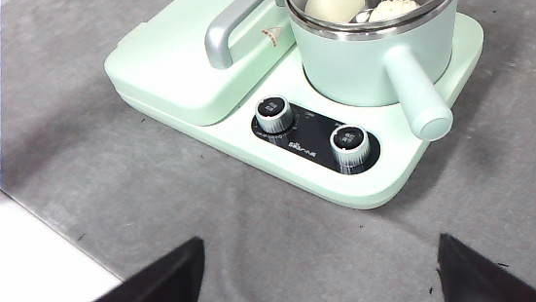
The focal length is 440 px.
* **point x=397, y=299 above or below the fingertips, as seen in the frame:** Below.
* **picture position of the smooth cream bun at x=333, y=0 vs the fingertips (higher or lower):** Higher.
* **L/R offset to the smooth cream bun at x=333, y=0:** Right: 1.3 cm.
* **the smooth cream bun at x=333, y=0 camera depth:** 42.0 cm.
